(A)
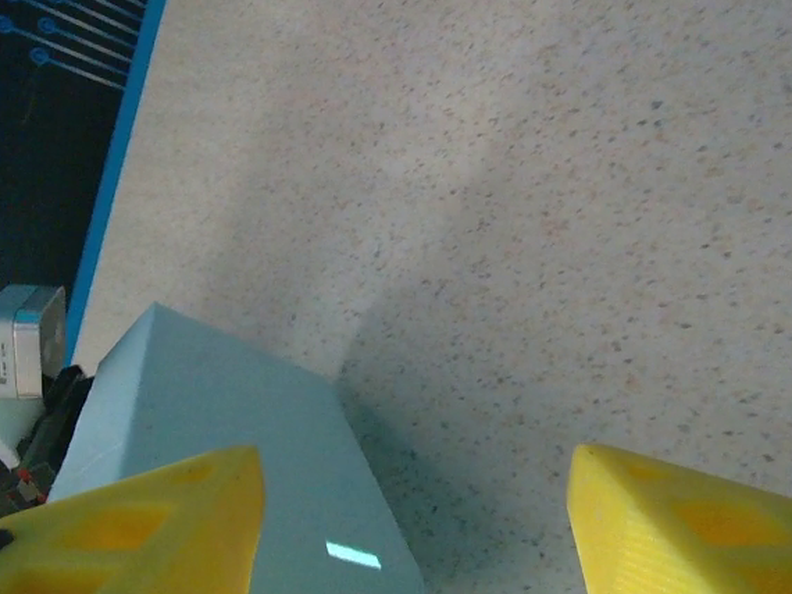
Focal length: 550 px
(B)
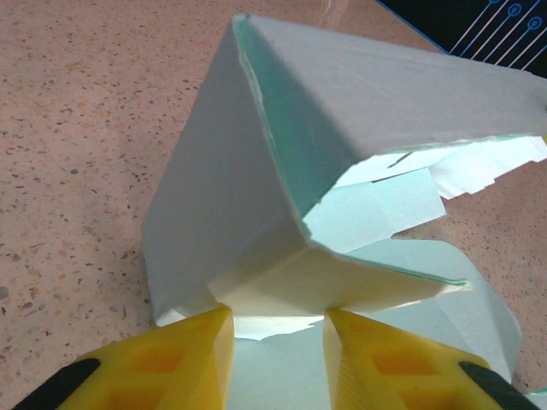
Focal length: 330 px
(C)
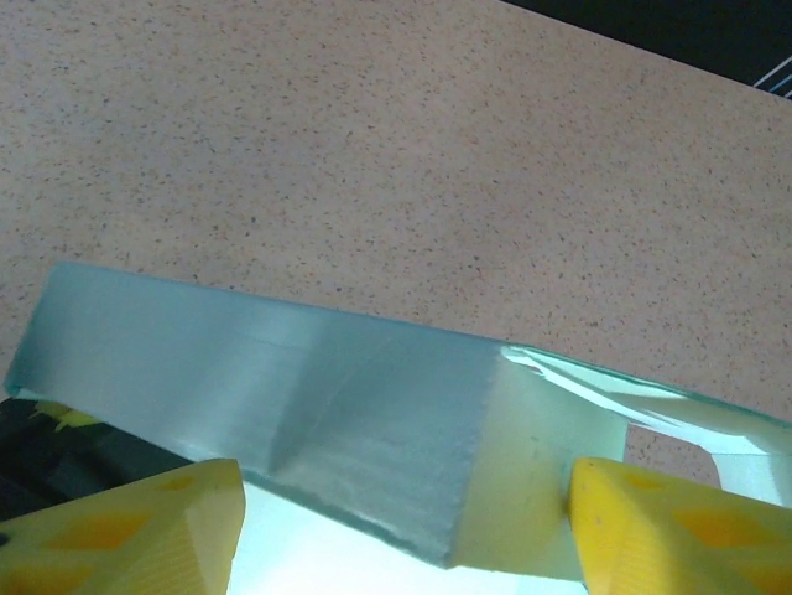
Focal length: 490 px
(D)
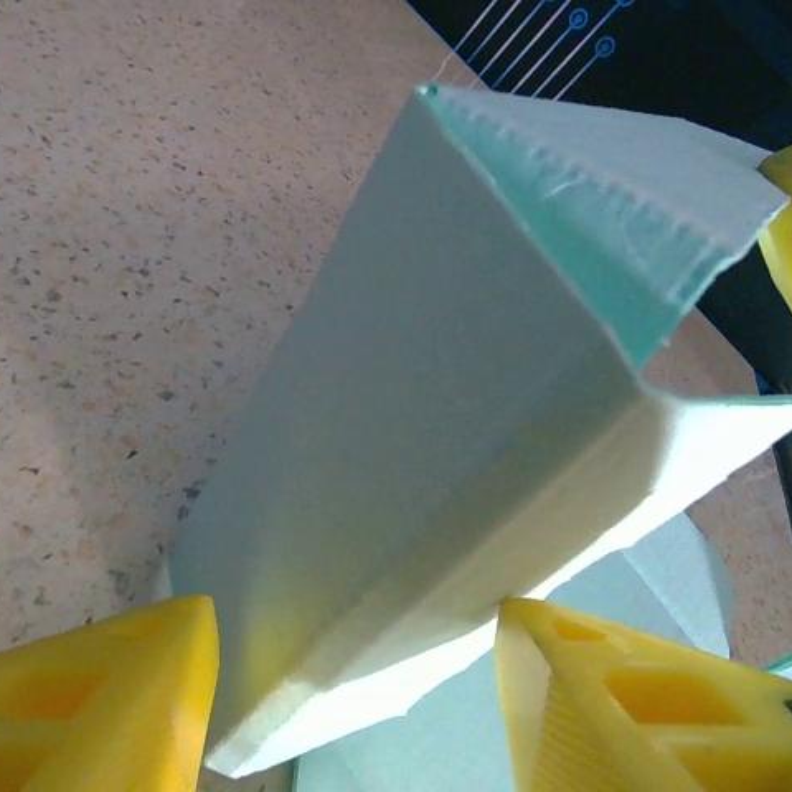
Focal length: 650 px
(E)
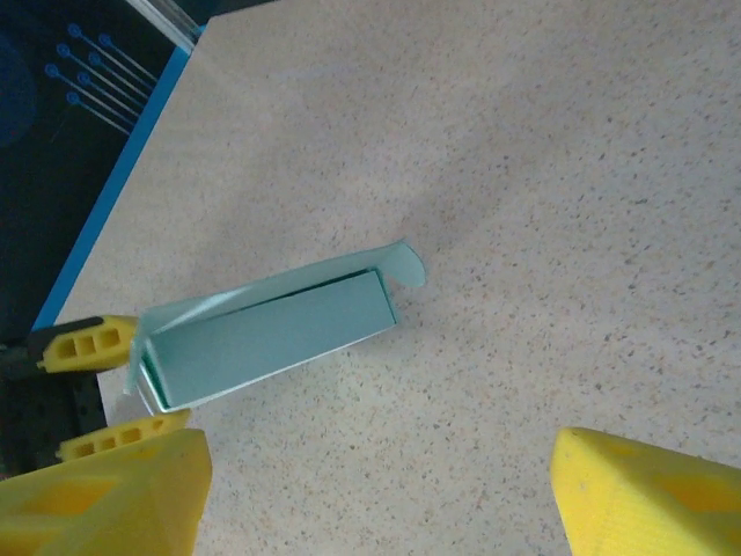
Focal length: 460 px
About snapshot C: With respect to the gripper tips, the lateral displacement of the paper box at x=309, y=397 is 0.8 inches to the left.
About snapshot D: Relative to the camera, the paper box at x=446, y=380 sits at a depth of 2.8 inches.
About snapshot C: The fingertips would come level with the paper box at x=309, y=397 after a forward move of 0.4 inches.
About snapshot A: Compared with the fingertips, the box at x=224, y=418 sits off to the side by 3.1 inches to the left.
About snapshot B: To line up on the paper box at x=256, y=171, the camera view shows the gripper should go up.
